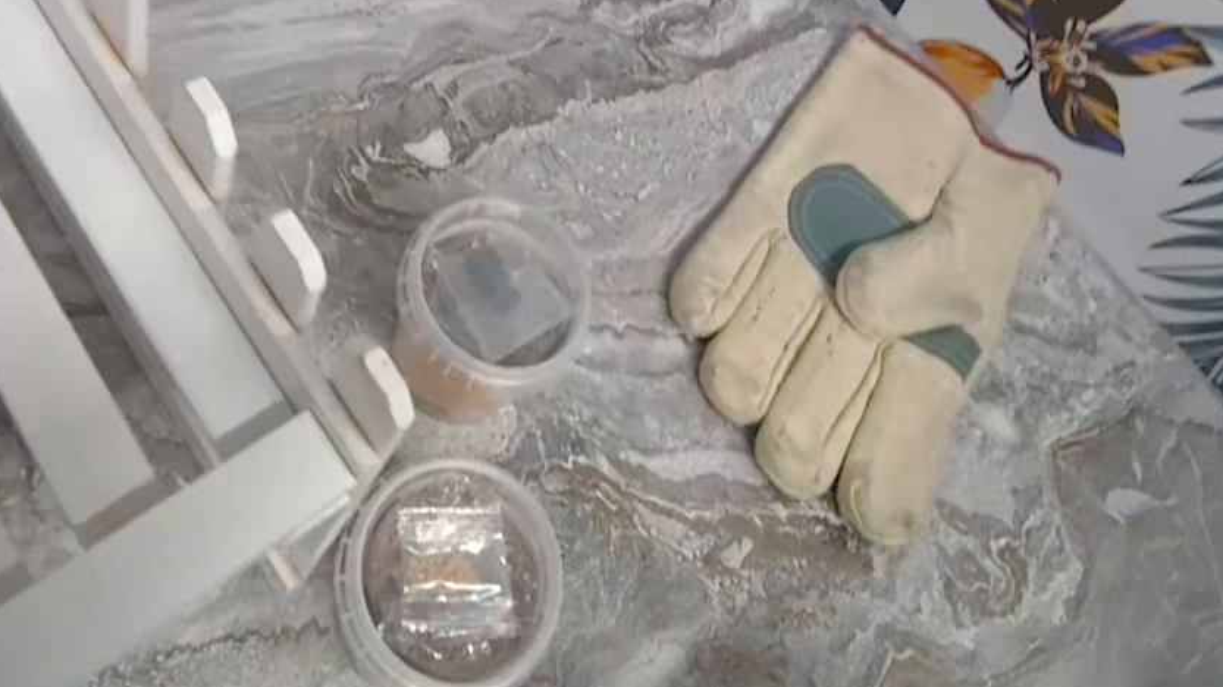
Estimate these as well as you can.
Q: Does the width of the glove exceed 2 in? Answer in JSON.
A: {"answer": true}
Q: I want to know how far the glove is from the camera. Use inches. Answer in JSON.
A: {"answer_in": 17.8}
